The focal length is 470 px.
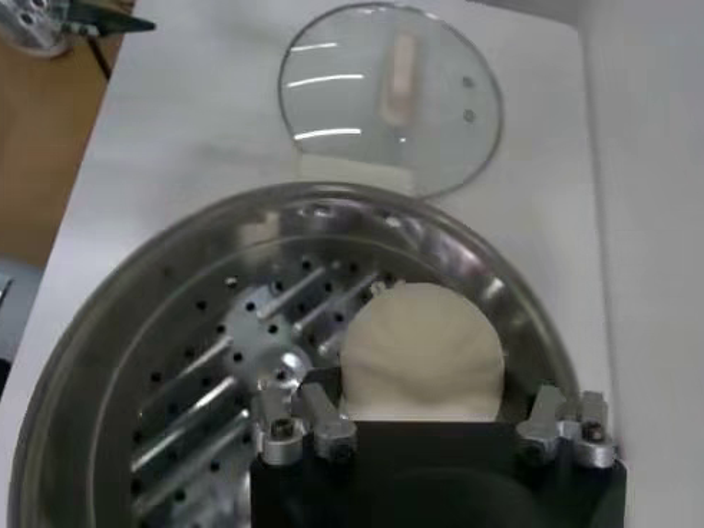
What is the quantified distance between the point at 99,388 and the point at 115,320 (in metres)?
0.046

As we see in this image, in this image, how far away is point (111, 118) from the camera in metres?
0.542

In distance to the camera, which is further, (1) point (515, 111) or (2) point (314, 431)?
(1) point (515, 111)

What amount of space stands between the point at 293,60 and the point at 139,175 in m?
0.227

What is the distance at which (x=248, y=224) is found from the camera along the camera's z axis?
30.9 centimetres

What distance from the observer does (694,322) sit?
0.399m

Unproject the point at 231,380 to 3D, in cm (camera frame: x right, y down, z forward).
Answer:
(-8.0, 7.9, 32.7)

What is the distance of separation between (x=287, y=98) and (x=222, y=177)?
12.6 cm

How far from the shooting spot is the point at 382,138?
0.562m

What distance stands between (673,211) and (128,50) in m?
0.629

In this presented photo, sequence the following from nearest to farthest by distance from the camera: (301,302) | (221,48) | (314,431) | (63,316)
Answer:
1. (314,431)
2. (301,302)
3. (63,316)
4. (221,48)

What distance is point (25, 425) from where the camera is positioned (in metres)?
0.245

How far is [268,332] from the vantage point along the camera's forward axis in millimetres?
340

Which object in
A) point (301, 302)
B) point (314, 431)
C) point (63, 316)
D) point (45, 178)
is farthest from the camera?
point (45, 178)

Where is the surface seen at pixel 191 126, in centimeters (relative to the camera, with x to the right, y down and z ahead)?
(-17.8, -15.4, 54.7)

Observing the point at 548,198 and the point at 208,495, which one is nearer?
the point at 208,495

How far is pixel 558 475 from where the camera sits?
13.6 centimetres

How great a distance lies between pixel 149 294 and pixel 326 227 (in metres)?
0.122

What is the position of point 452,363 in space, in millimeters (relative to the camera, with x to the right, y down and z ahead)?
(45, 45, 207)

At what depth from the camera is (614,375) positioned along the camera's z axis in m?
0.498

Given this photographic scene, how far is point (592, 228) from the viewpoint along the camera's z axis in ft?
1.824

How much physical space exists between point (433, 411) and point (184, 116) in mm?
471

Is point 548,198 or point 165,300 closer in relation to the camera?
point 165,300
